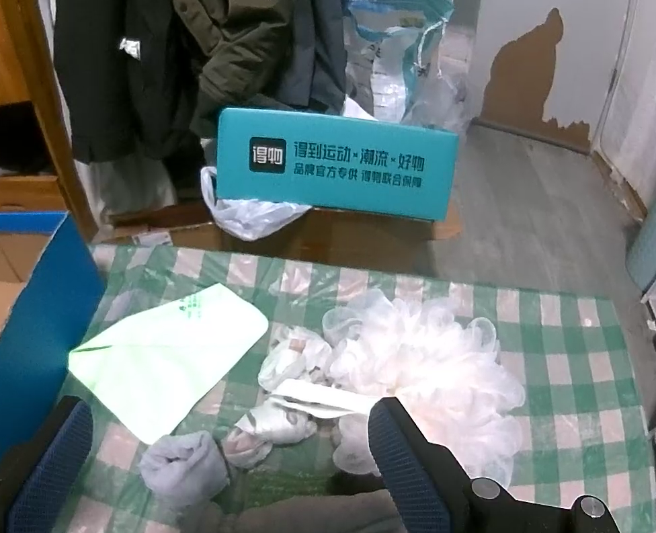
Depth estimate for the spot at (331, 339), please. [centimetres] 34.6 cm
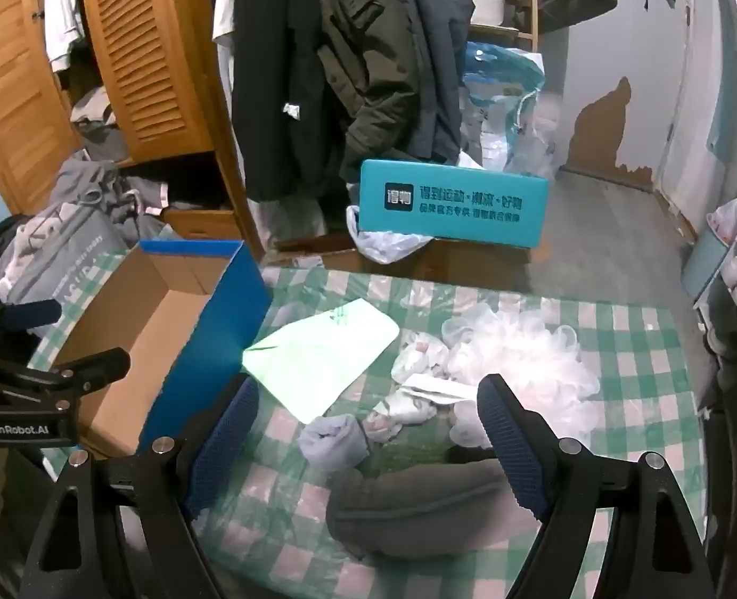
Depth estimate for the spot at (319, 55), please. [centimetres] 51.6 cm
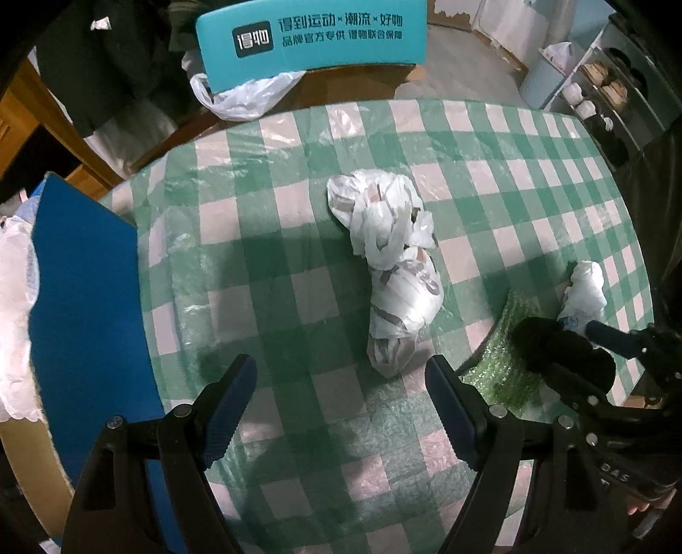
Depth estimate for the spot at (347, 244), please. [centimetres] 18.6 cm
